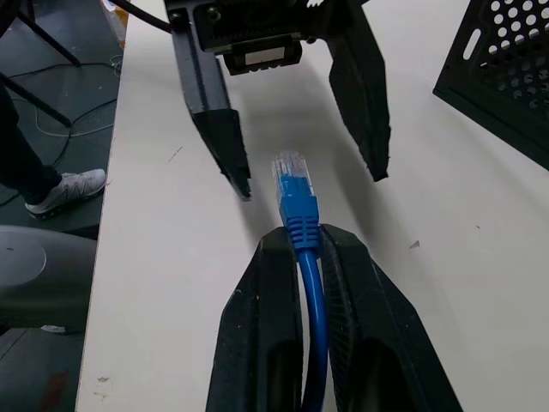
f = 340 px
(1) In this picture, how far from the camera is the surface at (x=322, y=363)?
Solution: approx. 0.075 meters
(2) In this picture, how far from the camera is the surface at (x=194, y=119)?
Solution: approx. 0.118 meters
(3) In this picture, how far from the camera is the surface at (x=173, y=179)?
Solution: approx. 0.201 meters
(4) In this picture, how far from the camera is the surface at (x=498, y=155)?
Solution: approx. 0.212 meters
